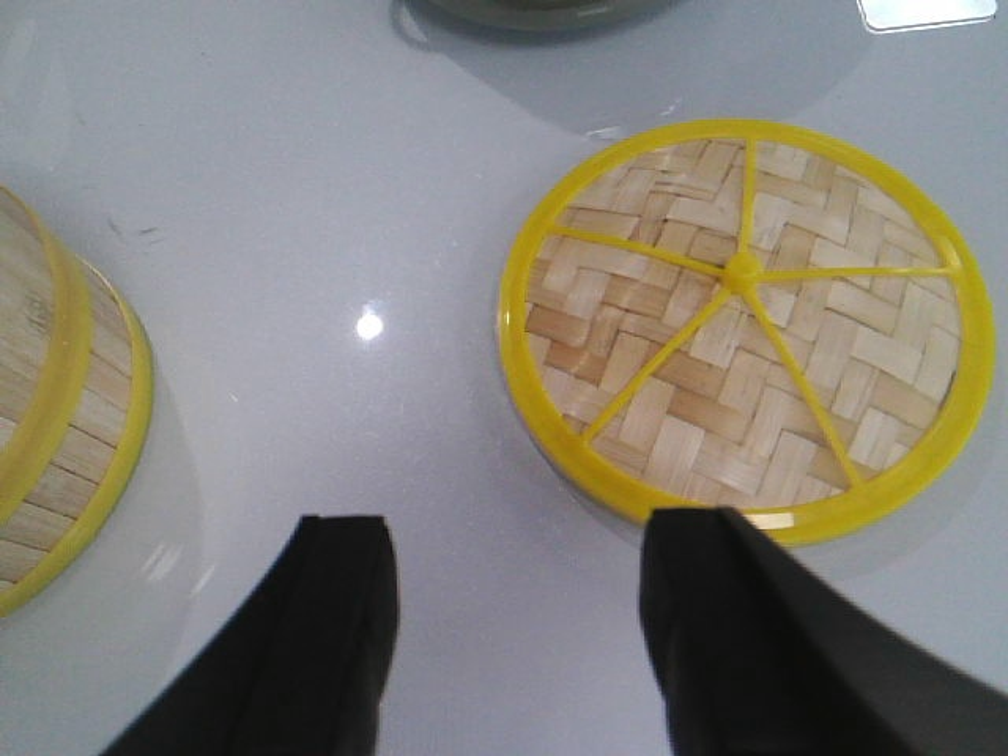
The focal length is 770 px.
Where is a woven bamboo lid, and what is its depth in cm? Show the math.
Position in the image: (747, 323)
Opposite edges: (501, 293), (991, 363)
Size in the image = sqrt((991 - 501)**2 + (363 - 293)**2) = 495 px
Physical size ~ 21.8 cm
Depth = focal length * physical size / size in the image = 770 * 21.8 / 495 = 33.9 cm
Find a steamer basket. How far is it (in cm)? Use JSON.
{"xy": [74, 353], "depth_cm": 34.5}
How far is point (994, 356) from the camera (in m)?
0.362
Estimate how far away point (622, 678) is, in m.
0.322
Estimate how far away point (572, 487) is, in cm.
35.8
